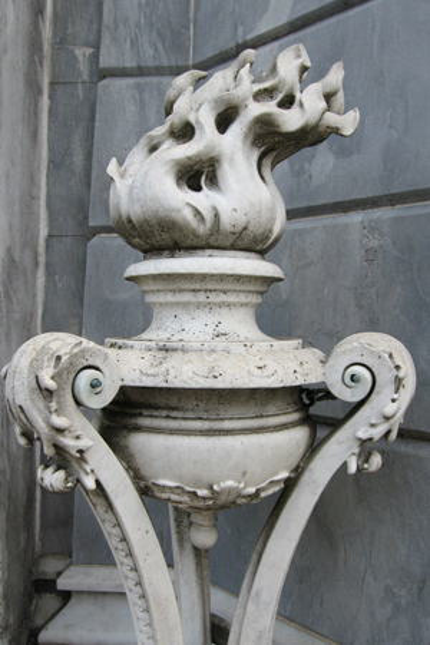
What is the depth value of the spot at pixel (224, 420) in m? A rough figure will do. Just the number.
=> 1.7
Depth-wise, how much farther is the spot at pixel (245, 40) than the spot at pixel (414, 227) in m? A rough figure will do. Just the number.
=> 0.4
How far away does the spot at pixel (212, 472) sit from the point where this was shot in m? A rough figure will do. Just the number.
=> 1.7
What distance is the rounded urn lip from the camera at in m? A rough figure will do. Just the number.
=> 1.7
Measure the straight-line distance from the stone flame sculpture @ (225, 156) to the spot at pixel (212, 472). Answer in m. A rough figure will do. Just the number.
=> 0.6
